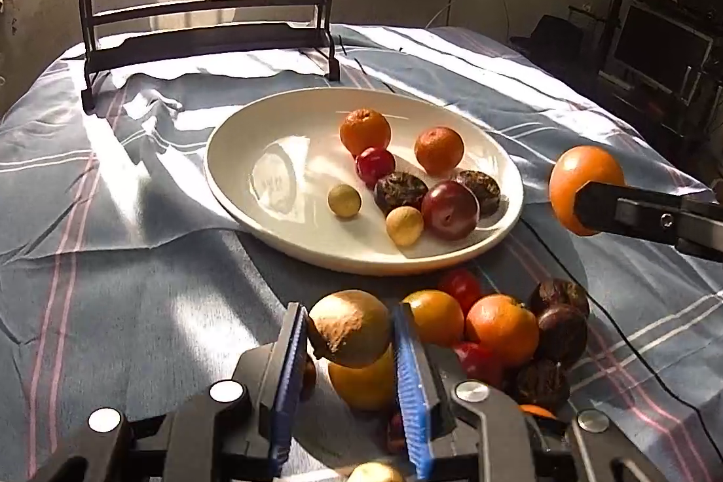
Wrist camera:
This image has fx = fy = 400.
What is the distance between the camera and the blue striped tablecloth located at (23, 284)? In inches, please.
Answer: About 8.1 in
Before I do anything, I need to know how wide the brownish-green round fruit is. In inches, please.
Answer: About 0.9 in
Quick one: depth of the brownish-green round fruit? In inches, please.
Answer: About 4.4 in
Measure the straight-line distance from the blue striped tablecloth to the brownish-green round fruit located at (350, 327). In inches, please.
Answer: About 9.5 in
